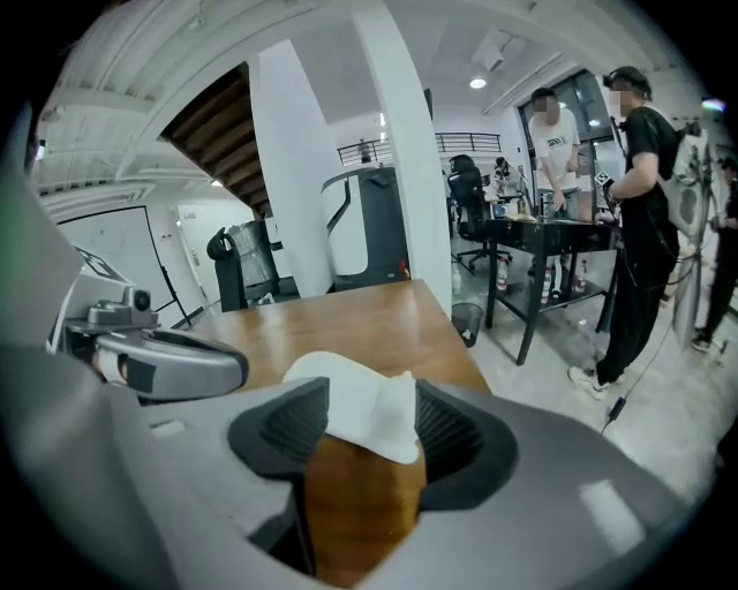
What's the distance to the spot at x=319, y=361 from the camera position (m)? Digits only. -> 0.195
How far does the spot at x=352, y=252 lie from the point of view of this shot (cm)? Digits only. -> 137.6
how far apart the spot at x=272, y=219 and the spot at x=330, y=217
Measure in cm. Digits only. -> 85.5
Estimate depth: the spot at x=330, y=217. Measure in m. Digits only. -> 1.332
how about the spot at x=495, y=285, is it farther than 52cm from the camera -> Yes
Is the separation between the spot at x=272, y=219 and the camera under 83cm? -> No
